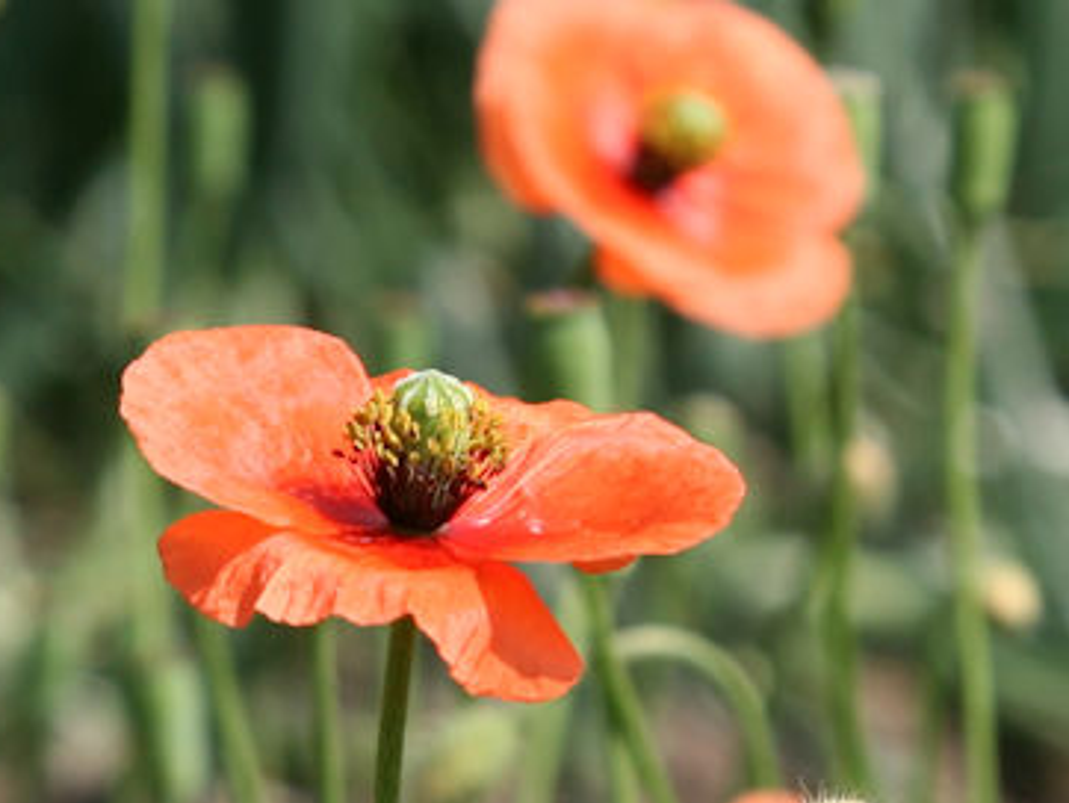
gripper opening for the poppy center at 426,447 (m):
0.014
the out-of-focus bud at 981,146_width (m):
0.008
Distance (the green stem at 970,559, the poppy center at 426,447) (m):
0.171
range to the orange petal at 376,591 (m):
0.347
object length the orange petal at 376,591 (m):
0.038
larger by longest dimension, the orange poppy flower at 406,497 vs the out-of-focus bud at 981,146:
orange poppy flower
